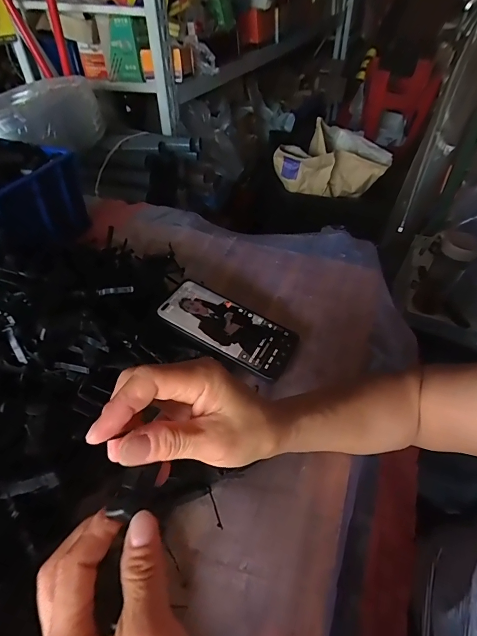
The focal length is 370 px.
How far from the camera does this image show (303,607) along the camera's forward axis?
0.276m

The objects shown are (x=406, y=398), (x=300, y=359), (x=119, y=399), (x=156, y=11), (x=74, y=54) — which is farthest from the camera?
(x=74, y=54)

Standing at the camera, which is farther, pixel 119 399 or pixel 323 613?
pixel 323 613

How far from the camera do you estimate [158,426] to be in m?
0.205

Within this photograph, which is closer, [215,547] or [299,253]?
[215,547]

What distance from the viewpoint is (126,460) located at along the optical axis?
19.3cm

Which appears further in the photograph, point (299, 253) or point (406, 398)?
point (299, 253)

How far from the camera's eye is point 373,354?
0.455m

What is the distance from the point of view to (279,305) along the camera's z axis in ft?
1.637

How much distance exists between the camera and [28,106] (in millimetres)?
767

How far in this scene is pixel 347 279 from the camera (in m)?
0.528

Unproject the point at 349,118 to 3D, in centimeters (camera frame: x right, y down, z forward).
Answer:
(74.5, -134.4, 248.3)

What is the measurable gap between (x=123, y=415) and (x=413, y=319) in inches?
27.08

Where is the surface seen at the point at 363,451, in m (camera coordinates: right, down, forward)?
(0.112, 0.119, 0.329)

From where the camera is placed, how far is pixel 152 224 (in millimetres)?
645

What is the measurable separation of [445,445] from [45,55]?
1.271 m

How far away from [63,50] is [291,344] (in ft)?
3.092

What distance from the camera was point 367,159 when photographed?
118.7cm

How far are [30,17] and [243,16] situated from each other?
25.54 inches

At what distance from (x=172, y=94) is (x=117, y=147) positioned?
22.5 centimetres

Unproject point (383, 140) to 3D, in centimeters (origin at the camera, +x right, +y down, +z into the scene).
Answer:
(93.3, -114.5, 238.0)

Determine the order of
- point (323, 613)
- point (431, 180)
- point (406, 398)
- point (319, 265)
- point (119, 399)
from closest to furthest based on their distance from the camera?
point (119, 399) → point (323, 613) → point (406, 398) → point (319, 265) → point (431, 180)

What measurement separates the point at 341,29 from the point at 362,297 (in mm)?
2039
